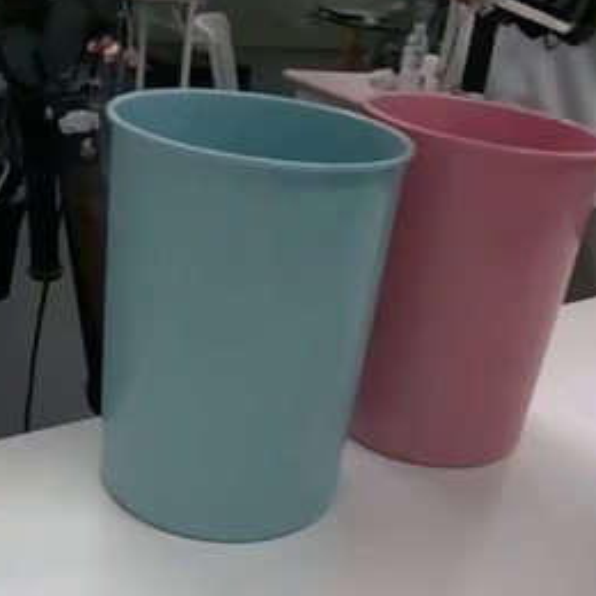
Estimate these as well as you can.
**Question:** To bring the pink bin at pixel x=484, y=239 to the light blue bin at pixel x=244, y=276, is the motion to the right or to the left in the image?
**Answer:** left

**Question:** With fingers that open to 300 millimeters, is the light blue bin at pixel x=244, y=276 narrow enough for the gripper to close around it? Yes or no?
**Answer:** yes

